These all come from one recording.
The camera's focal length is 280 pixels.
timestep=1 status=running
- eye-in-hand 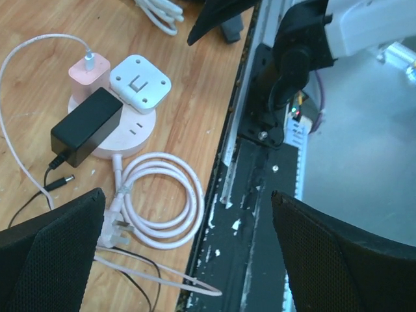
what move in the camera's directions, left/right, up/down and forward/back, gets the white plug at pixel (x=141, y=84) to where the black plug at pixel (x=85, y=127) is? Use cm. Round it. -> 4 cm to the left / 6 cm down / 7 cm back
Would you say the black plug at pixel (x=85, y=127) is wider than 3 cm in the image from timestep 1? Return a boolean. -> true
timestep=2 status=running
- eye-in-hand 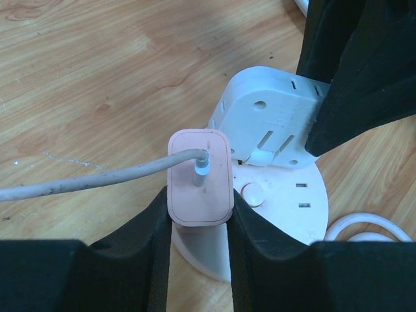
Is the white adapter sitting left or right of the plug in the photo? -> right
